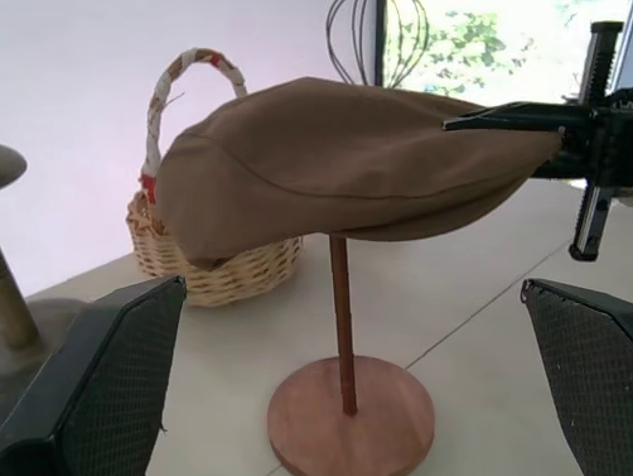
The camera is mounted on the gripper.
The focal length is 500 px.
The distance between the lens and the wicker basket at 238,283 is 54.3 cm.
The camera is separated from the hat stand at 347,417 by 40.0 cm.
Pixel 134,291 appears at a camera distance of 8.7 cm.
